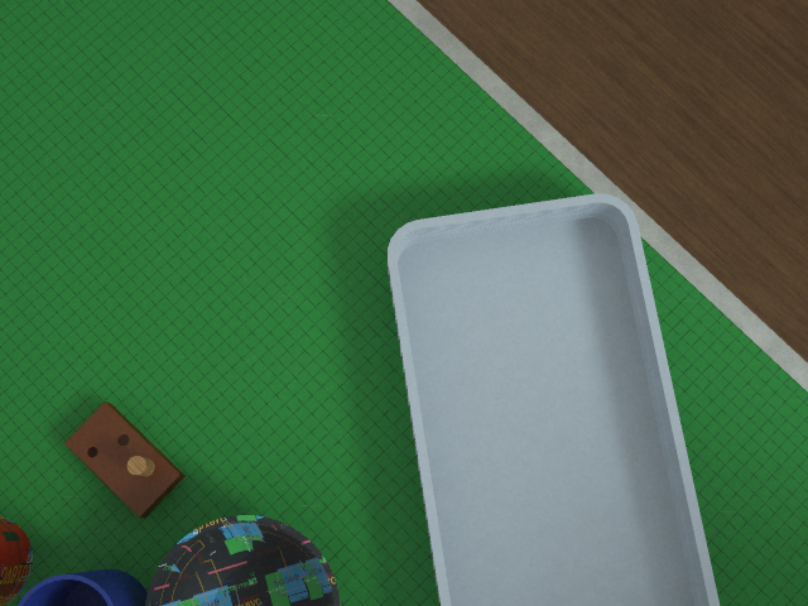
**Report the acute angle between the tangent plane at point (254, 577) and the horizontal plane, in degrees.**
0

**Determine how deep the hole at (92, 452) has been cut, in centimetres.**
0.8

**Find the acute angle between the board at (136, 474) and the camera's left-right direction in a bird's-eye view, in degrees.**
42

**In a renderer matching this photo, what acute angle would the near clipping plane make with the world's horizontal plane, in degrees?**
13

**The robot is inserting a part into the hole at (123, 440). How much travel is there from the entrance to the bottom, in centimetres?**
0.5

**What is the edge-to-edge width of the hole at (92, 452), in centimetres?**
0.7

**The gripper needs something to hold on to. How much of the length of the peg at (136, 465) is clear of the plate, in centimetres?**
2.4

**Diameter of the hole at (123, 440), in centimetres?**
0.8

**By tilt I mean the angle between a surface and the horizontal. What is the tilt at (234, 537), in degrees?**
58

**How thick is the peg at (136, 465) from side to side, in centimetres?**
1.3

